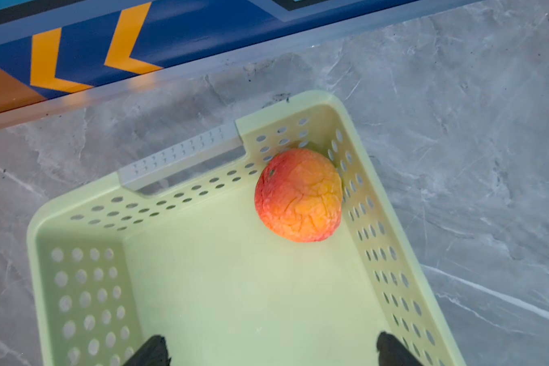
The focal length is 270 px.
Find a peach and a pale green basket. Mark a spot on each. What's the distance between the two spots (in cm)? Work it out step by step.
Peach: at (298, 194), depth ≈ 17.9 cm
Pale green basket: at (80, 294), depth ≈ 18.6 cm
Difference across the image ≈ 16.1 cm
Depth difference = 18.6 − 17.9 = 0.7 cm
Total distance = √(difference across the image² + depth difference²) = √(16.1² + 0.7²) = 16.1 cm
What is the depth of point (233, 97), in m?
0.268
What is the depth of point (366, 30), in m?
0.278
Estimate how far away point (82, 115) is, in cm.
28.0
